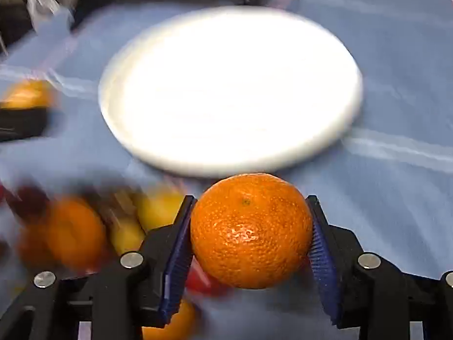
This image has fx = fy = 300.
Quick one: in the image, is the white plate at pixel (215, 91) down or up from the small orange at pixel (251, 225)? Up
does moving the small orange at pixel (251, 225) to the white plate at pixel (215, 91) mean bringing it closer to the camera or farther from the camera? Farther
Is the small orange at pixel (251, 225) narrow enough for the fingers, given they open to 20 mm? No
